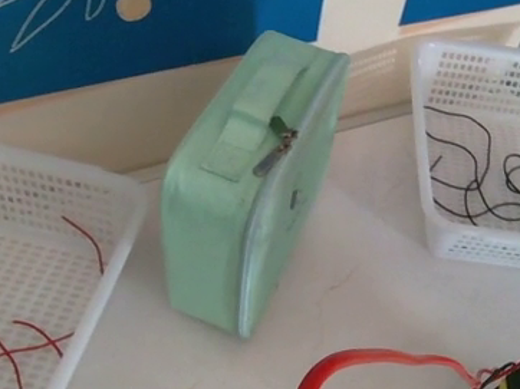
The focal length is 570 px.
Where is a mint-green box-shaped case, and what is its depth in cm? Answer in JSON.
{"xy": [247, 171], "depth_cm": 44.5}
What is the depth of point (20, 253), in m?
0.631
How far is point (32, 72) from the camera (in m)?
0.587
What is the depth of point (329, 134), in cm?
60.8
